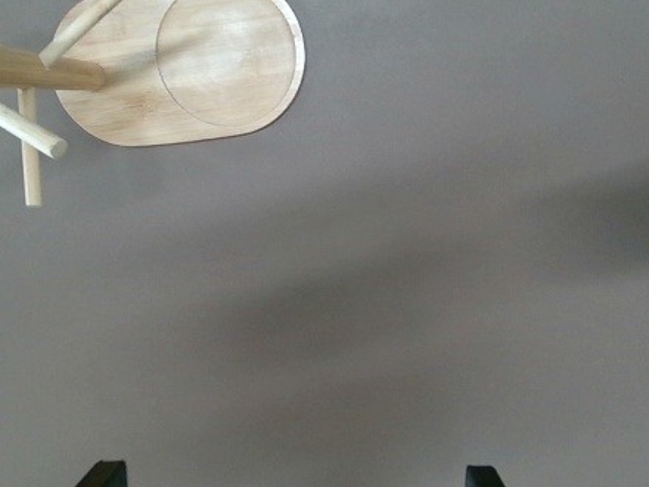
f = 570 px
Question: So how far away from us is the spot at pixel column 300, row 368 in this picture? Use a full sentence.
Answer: The spot at pixel column 300, row 368 sits 579 millimeters from the camera.

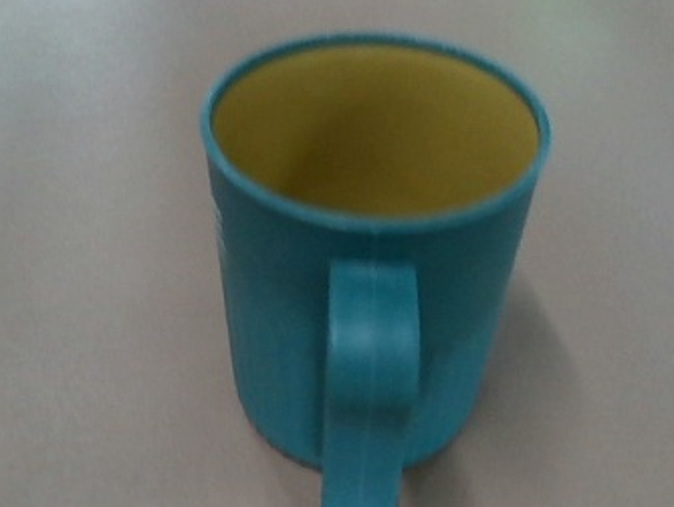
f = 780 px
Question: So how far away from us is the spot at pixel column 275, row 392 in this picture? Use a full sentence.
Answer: The spot at pixel column 275, row 392 sits 204 millimeters from the camera.

